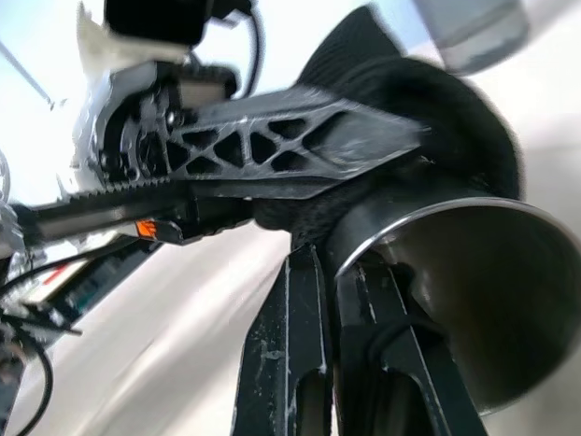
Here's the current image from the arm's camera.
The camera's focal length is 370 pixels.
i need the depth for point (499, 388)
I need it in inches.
3.2
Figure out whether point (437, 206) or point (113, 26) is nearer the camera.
point (437, 206)
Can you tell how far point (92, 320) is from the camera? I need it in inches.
19.1
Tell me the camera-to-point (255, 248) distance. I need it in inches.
13.4
